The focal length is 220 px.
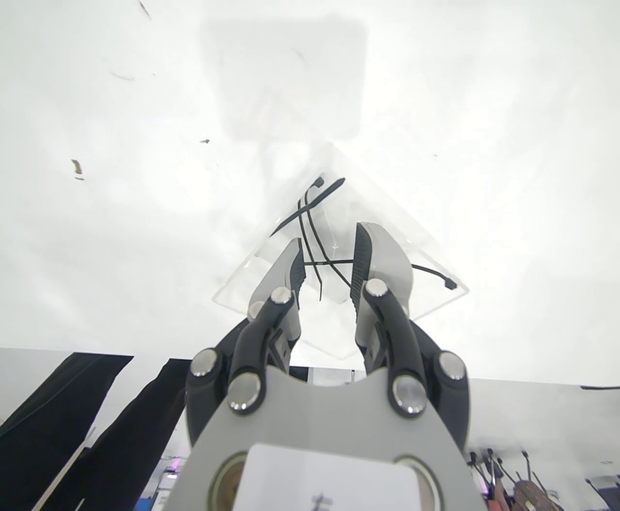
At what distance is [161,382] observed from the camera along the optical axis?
0.769 metres

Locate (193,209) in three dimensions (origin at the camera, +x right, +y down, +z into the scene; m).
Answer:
(-0.083, -0.018, 0.131)

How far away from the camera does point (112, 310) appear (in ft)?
0.622

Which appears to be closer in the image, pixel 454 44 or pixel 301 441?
pixel 301 441

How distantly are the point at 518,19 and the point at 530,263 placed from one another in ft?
0.456

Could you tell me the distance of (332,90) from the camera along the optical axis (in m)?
0.095

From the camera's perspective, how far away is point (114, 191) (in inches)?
4.95

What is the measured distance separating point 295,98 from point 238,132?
3.3 cm

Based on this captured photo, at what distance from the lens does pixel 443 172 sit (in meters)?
0.115

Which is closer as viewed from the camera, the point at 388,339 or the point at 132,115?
the point at 388,339

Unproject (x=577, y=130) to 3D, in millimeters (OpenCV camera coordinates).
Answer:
(118, -51, 102)

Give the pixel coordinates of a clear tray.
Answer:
(398, 233)

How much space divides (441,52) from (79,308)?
0.316m

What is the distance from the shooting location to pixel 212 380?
2.51 inches

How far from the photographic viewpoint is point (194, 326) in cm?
20.2

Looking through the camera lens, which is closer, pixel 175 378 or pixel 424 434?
pixel 424 434

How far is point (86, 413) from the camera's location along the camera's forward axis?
549mm

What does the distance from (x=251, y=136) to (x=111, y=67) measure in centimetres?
6.2
